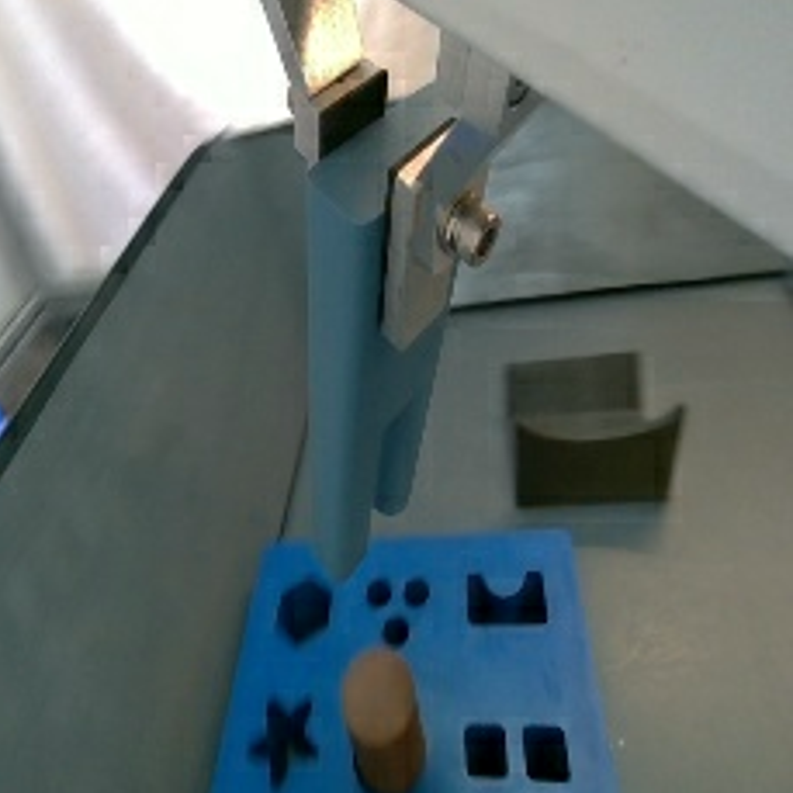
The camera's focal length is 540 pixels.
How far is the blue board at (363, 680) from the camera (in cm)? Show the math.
True size ≈ 22.6 cm
Opposite edges: (237, 680), (593, 680)
Size in the image = 593 - 237 = 356 px
Distance = focal length × true size / size in the image = 540 × 22.6 / 356 = 34.3 cm
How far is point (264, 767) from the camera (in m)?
0.330
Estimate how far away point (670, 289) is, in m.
0.592
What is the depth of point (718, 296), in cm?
56.7
